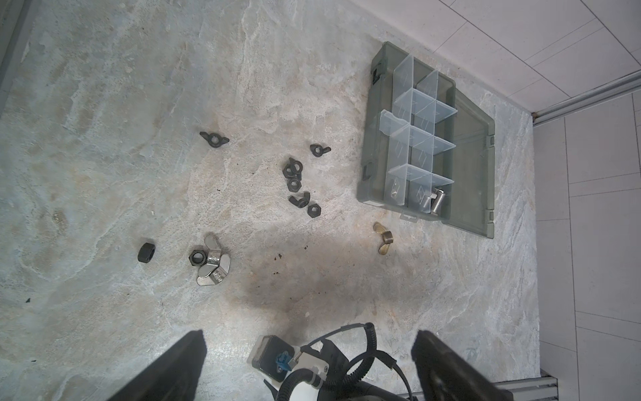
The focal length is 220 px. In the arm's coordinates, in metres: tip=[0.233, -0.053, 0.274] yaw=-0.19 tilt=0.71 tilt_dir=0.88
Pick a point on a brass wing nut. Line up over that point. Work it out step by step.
Brass wing nut: pixel (379, 229)
Spot straight below the gripper: (239, 273)
Gap right in the image ~ 0.262 m
Gap up in the image ~ 0.069 m
Image right, in the arm's axes = (cos(yaw), sin(yaw)) = (cos(-0.19), sin(-0.19)) = (0.982, -0.189)
Image up, in the arm's axes = (-sin(yaw), cos(yaw)) = (0.189, 0.982)
Move = gap right * image right + gap up * image up = 0.262 * (0.982, -0.189) + 0.069 * (0.189, 0.982) = (0.270, 0.018) m
Goal = tip + move = (0.233, -0.053) + (0.270, 0.018) = (0.503, -0.035) m
Distance to move = sqrt(0.270**2 + 0.018**2) = 0.271 m
Lined up before the move (within 0.02 m)? 0.271 >= 0.02, so no
